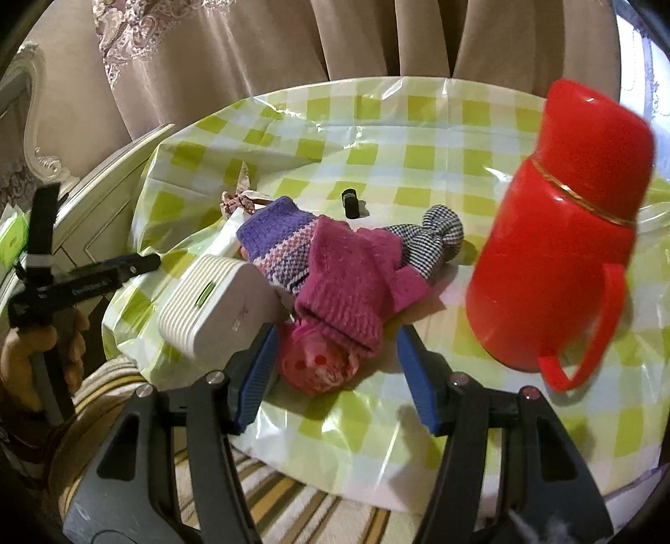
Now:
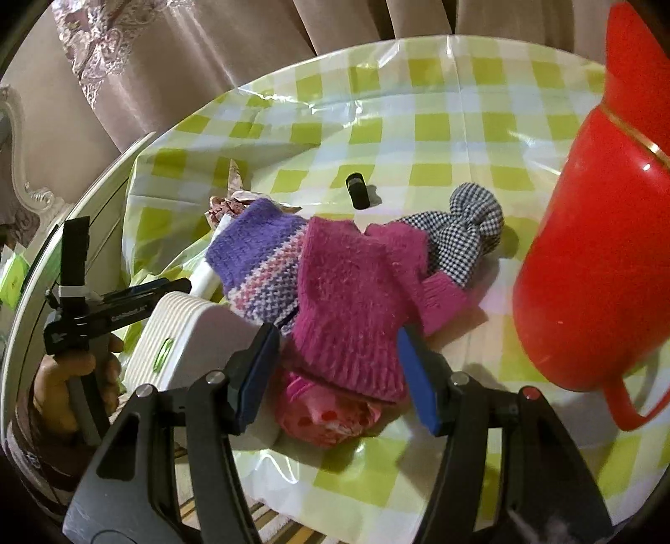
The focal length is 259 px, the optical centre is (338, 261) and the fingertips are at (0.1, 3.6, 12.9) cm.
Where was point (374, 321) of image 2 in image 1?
[359, 290]
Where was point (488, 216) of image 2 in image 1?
[451, 230]
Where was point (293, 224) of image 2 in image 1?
[307, 217]
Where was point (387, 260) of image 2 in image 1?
[371, 252]
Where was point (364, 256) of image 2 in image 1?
[355, 246]
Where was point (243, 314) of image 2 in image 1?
[264, 277]
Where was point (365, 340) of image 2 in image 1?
[352, 299]
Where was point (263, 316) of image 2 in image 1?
[280, 278]
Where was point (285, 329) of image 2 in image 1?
[295, 289]
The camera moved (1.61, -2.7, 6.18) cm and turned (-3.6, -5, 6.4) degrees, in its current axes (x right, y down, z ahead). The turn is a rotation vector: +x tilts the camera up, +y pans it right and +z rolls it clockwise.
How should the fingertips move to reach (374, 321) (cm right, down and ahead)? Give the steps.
Match in image 1: (359, 290)
Lens distortion: small
With the camera's turn undone = (359, 290) rotated by (3.6, 5, -6.4) degrees = (384, 270)
Parallax in y = 270 − 321 = -51 px
Pixels from centre = 270 − 261 = 9 px
Depth = (focal length × move down − pixels from centre × move ahead) / parallax = (259 × (-2.7) − 9 × 6.18) / (-51) = (-699.3 − 55.62) / (-51) = -754.92 / (-51) = 14.8 cm
Right of the camera ≈ 2.1 cm
Down from the camera ≈ 3.6 cm
Offset = (right, down, depth) − fingertips = (2.1, 3.6, 14.8) − (0.1, 3.6, 12.9) = (2.0, 0.0, 1.9) cm
Is that point where the fingertips would close? no
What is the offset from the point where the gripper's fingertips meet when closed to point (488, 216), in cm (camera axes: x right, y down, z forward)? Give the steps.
Match in image 1: (451, 230)
Lens distortion: too large to triangulate
Depth ≈ 17.9 cm
Right of the camera ≈ 12.0 cm
Down from the camera ≈ -3.6 cm
Offset = (right, down, depth) − fingertips = (12.0, -3.6, 17.9) − (0.1, 3.6, 12.9) = (11.9, -7.2, 5.0) cm
Is that point where the fingertips would close? no
